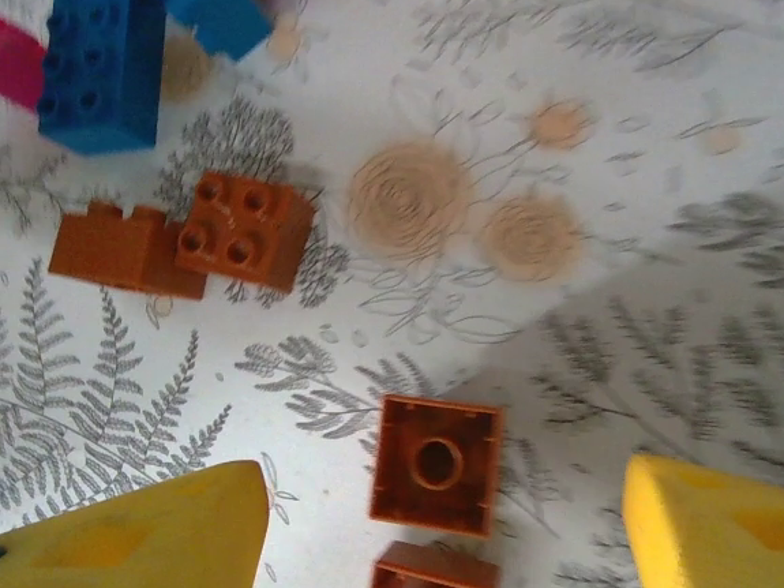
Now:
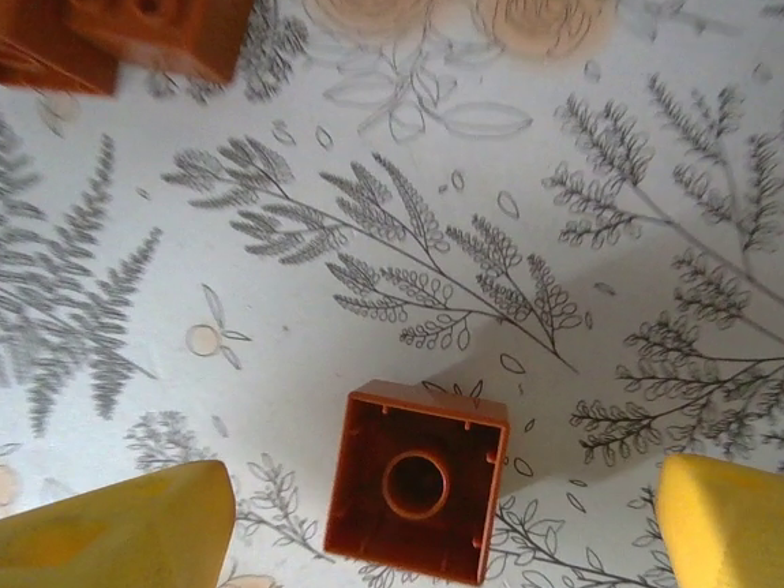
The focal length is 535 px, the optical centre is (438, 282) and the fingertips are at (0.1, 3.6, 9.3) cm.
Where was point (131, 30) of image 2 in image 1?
[221, 268]
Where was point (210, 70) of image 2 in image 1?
[276, 290]
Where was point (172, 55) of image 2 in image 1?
[249, 282]
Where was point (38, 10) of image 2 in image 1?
[160, 259]
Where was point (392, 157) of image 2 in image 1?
[412, 356]
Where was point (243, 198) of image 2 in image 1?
[297, 384]
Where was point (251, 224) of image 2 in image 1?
[302, 405]
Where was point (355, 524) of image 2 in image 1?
out of view
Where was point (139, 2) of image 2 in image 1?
[229, 252]
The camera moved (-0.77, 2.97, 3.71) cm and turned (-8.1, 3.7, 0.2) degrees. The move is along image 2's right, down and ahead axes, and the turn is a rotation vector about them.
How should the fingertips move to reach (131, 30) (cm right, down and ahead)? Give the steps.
Match in image 1: (221, 268)
Lens distortion: small
Corrected for the turn = (221, 268) rotated by (8.1, -3.7, -0.2) degrees = (176, 191)
Parallax in y = 191 - 30 = 161 px
Pixels from centre = 191 - 282 = -91 px
Depth = (focal length * move down - pixels from centre * move ahead) / parallax = (535 * 2.97 - (-91) * 3.71) / 161 = (1588.95 - (-337.61)) / 161 = 1926.56 / 161 = 12.0 cm
Right of the camera = (x - centre x) * depth / focal length = (131 - 438) * 12.0 / 535 = -6.9 cm
Down from the camera = (y - centre y) * depth / focal length = (30 - 282) * 12.0 / 535 = -5.7 cm
From the fingertips = (right, down, depth) - fingertips = (-6.9, -5.7, 12.0) - (0.1, 3.6, 9.3) = (-7.0, -9.3, 2.7) cm
Would the fingertips close on that exact spot? no
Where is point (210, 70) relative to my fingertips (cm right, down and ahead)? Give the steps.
Match in image 1: (276, 290)
Lens distortion: small
Corrected for the turn = (276, 290) rotated by (8.1, -3.7, -0.2) degrees = (236, 214)
Parallax in y = 214 - 70 = 144 px
Pixels from centre = 214 - 282 = -68 px
Depth = (focal length * move down - pixels from centre * move ahead) / parallax = (535 * 2.97 - (-68) * 3.71) / 144 = (1588.95 - (-252.28)) / 144 = 1841.23 / 144 = 12.8 cm
Right of the camera = (x - centre x) * depth / focal length = (210 - 438) * 12.8 / 535 = -5.5 cm
Down from the camera = (y - centre y) * depth / focal length = (70 - 282) * 12.8 / 535 = -5.1 cm
From the fingertips = (right, down, depth) - fingertips = (-5.5, -5.1, 12.8) - (0.1, 3.6, 9.3) = (-5.6, -8.7, 3.5) cm
Would the fingertips close on that exact spot? no
